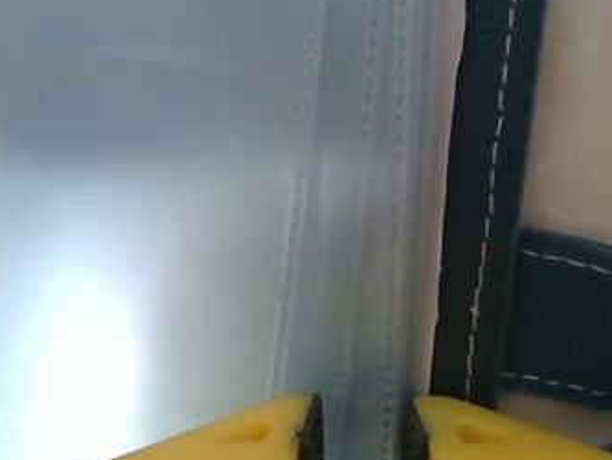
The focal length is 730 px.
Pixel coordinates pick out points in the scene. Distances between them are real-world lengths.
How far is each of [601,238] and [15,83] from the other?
75mm

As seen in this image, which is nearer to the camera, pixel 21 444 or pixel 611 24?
pixel 611 24

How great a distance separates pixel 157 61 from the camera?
3.38 inches

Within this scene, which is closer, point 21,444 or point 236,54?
point 236,54

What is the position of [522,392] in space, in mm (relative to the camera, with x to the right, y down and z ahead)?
(26, 20, 88)

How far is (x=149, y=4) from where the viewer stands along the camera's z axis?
0.276 feet

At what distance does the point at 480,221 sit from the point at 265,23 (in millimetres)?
33

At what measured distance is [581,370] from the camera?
0.08m

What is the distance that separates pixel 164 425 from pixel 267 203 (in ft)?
0.11

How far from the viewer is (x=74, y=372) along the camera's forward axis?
0.10 meters

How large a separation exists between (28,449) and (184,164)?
50 mm

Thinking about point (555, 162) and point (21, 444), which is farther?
point (21, 444)

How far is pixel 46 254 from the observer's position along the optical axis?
0.10 meters

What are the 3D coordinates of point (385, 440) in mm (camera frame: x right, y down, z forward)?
(10, 26, 92)

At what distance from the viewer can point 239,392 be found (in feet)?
0.31

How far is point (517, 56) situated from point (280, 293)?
0.04m

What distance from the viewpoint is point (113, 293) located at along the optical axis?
96 millimetres

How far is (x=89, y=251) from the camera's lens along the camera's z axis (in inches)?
3.77

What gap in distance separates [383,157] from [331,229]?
11 mm

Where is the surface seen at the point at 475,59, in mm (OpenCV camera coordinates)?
(18, -18, 76)

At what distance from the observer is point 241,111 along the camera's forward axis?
0.275 feet
